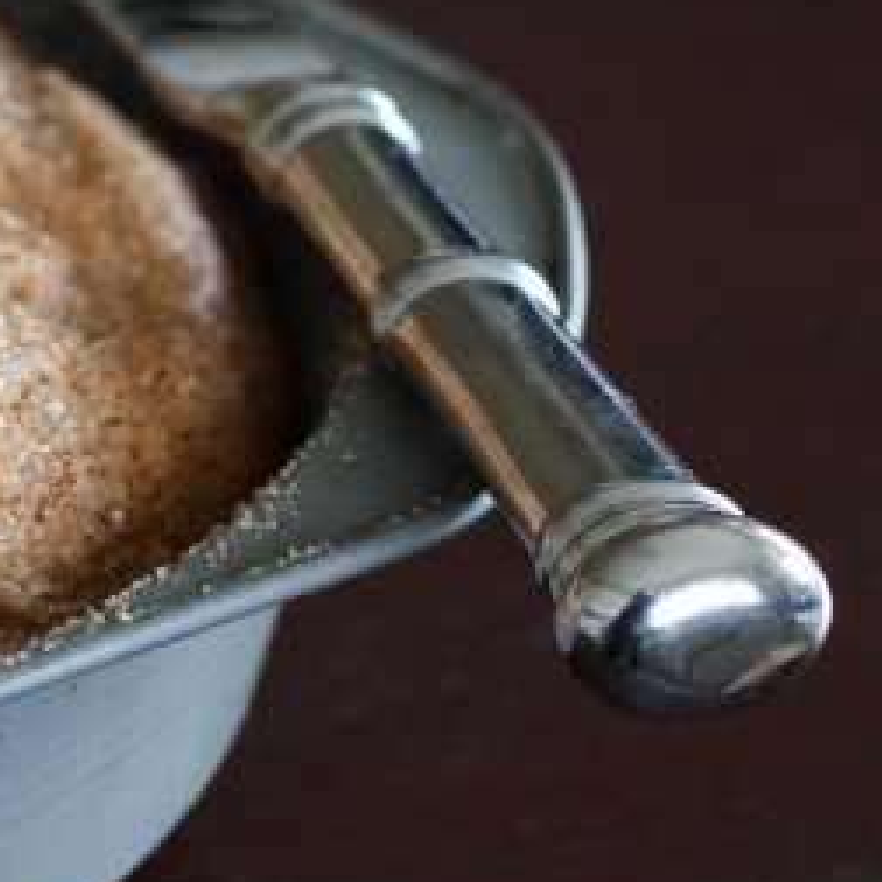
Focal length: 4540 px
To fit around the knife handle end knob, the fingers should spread 2 cm.
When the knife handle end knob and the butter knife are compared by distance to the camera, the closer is the knife handle end knob.
